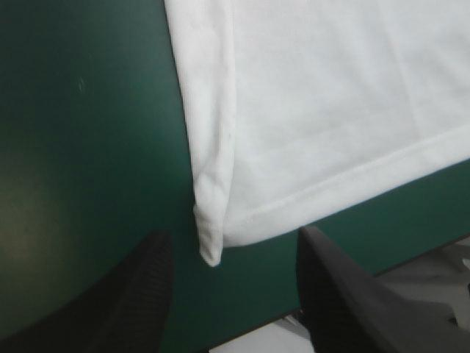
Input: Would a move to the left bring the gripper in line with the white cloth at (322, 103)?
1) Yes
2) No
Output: 2
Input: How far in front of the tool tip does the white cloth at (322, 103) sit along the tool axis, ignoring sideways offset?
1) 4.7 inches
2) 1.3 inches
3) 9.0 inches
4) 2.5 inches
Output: 1
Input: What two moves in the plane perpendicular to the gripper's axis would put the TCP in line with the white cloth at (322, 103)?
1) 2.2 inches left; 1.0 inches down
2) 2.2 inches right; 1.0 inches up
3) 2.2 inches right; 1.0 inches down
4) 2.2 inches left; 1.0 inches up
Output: 2
